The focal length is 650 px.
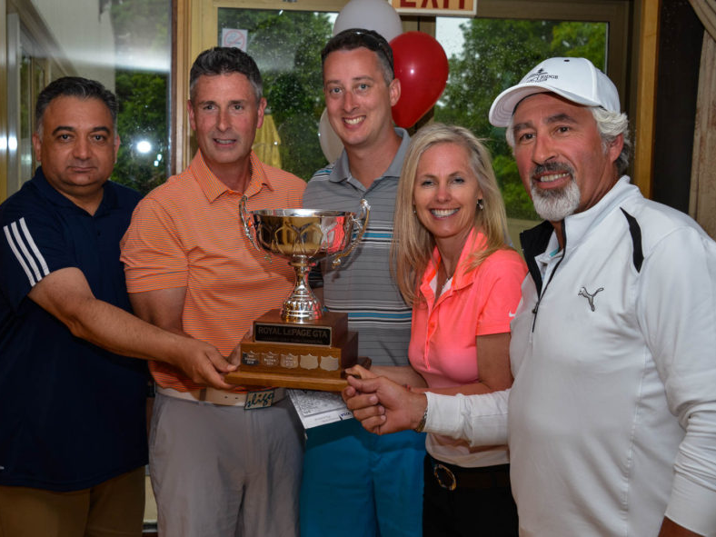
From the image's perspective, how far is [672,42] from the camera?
3.60 m

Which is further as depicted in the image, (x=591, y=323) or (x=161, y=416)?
(x=161, y=416)

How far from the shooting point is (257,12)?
346 cm

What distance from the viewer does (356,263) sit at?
198 cm

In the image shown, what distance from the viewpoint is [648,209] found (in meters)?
1.26

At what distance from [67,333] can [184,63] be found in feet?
6.05

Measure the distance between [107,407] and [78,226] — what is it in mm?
585

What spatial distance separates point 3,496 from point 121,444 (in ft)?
1.31

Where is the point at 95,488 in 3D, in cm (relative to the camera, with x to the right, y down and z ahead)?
(-88, 74, 216)

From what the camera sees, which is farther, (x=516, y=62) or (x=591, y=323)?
(x=516, y=62)

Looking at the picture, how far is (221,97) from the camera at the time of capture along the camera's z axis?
1987 mm

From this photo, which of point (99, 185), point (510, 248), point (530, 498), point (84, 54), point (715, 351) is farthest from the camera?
point (84, 54)

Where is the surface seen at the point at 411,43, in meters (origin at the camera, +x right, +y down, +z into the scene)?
(0.23, -0.98, 2.84)

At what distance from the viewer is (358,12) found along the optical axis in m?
2.87

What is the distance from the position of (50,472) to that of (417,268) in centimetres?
130

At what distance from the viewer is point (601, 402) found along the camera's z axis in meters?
1.25

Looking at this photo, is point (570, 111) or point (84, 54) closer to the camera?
point (570, 111)

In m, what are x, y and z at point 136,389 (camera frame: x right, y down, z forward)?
(-0.74, 0.40, 2.15)

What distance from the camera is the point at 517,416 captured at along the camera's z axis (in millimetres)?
1431

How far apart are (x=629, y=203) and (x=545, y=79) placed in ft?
1.08

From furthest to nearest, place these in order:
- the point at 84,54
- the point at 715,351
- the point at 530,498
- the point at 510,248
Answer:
the point at 84,54, the point at 510,248, the point at 530,498, the point at 715,351

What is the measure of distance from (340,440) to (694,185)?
2.58 m

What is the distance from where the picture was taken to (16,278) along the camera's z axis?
1929 mm
